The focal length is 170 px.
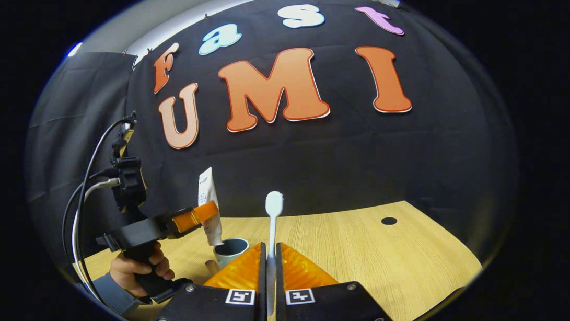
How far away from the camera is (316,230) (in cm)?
45.2

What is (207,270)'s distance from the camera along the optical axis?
0.284 m

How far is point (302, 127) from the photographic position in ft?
1.737

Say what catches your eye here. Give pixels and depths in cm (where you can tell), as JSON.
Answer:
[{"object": "light wood-grain desk", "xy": [382, 261], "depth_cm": 24.5}, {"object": "black cloth wall", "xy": [329, 152], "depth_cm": 52.6}, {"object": "cabled handheld rig", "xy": [129, 187]}]

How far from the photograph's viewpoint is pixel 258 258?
0.108 meters

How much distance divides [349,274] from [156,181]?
3.289 feet

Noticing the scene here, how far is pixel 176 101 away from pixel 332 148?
727mm

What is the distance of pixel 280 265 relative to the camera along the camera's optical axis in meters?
0.099

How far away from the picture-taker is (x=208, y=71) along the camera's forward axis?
572mm

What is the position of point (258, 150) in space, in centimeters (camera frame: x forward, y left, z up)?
(57.6, 9.0, 3.9)

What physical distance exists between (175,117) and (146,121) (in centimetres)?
29.9

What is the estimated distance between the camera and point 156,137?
2.267 ft

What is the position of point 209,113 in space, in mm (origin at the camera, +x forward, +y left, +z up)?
(597, 297, 219)

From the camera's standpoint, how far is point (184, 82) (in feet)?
1.988

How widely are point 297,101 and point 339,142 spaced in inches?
7.94

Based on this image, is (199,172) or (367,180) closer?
(367,180)

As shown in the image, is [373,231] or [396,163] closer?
[373,231]
